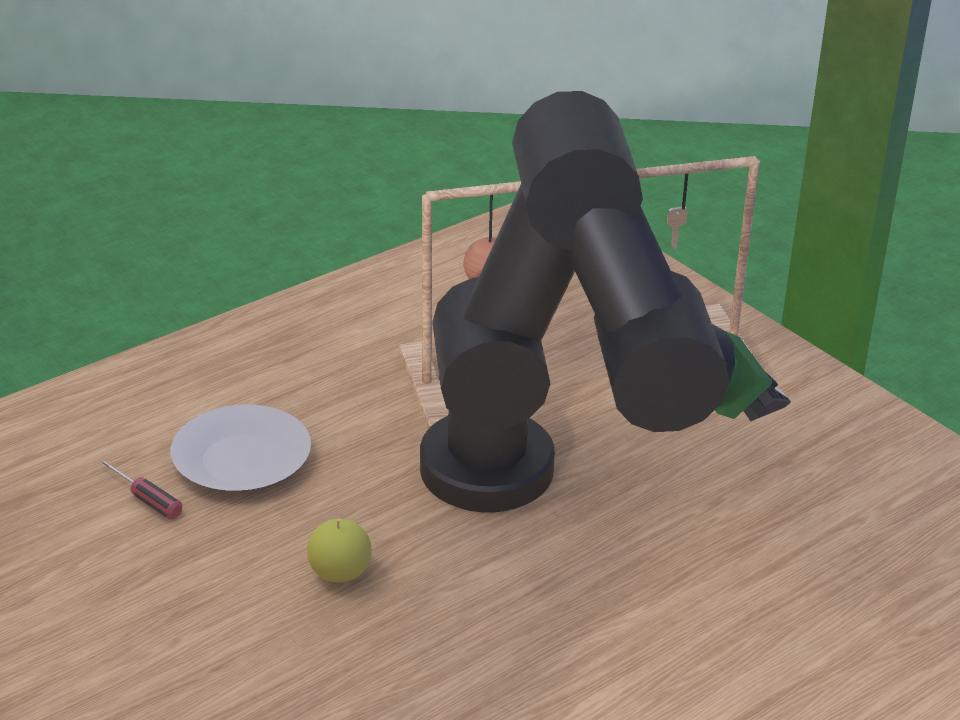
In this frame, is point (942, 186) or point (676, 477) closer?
point (676, 477)

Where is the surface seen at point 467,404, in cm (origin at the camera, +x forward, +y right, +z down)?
(171.4, -1.2, 4.4)

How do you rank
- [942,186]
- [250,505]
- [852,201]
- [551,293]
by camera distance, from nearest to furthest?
[551,293]
[250,505]
[852,201]
[942,186]

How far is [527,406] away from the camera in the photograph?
1.722 metres

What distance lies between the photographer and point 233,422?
188.5 centimetres

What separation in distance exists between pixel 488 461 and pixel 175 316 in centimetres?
197.2

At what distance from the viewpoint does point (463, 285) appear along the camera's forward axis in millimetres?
1764

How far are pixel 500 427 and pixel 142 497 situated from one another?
1.240ft

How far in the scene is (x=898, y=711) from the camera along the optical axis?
156.9cm

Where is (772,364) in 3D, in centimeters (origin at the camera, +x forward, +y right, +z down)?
(201.4, 34.2, 0.5)

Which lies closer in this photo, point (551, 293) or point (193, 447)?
point (551, 293)

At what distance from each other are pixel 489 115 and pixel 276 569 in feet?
9.298

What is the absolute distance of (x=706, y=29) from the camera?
4.256m

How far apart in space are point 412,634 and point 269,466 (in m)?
0.293

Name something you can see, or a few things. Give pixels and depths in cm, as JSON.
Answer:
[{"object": "key", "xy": [675, 222], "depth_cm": 191.3}, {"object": "plate", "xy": [240, 447], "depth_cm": 186.1}]

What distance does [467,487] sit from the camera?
5.801 ft

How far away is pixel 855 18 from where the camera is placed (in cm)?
279.4

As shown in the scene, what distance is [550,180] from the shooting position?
157.5cm
